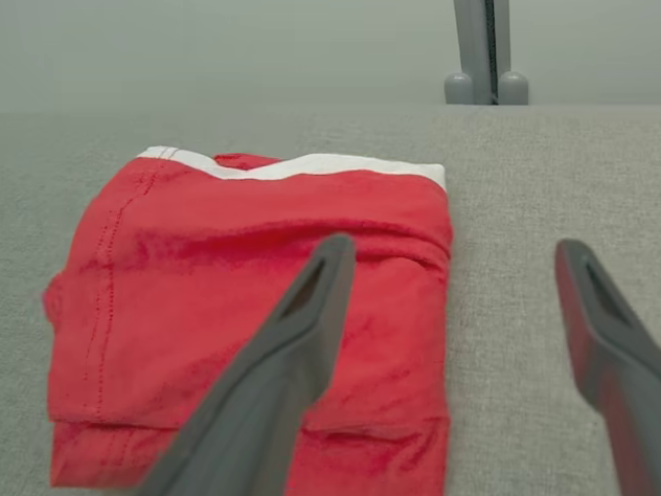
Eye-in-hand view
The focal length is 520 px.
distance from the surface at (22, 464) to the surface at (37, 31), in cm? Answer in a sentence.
The real-world distance between the surface at (22, 464) and the surface at (37, 31) is approximately 80.6 centimeters.
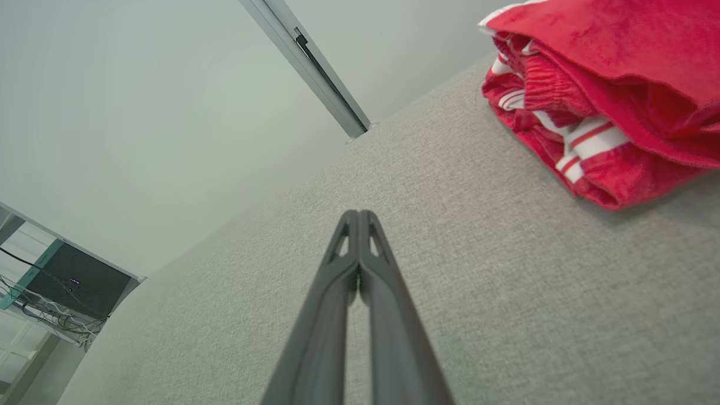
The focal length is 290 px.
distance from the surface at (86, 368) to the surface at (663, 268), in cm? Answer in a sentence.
The real-world distance between the surface at (86, 368) and the surface at (663, 268) is approximately 72.9 centimeters.
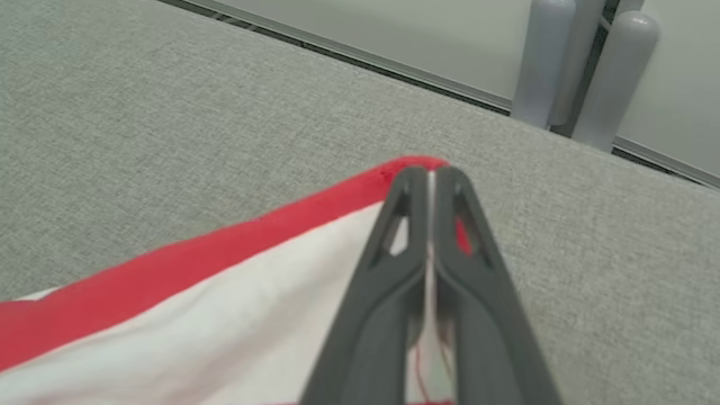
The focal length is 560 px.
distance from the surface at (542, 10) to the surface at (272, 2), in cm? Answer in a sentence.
The real-world distance between the surface at (542, 10) and the surface at (272, 2) is approximately 33.8 centimeters.
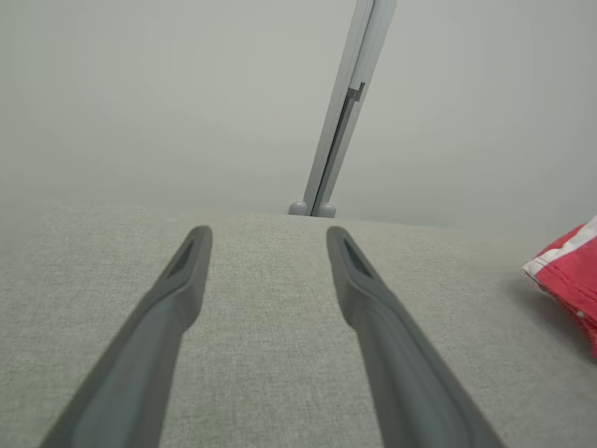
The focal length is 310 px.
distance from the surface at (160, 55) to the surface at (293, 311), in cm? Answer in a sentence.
The real-world distance between the surface at (160, 55) and the surface at (293, 311) is approximately 47.5 centimeters.
